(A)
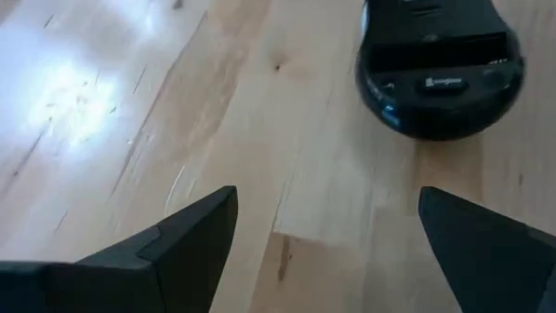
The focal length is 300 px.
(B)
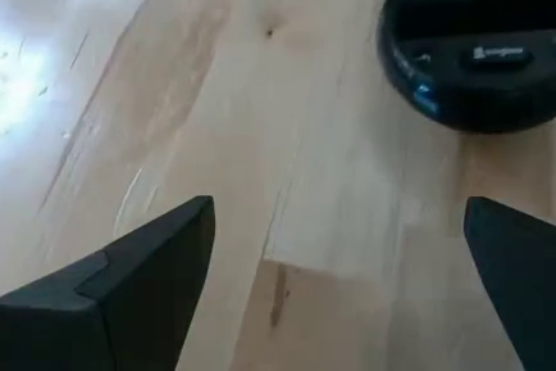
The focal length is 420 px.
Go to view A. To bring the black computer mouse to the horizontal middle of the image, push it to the left.
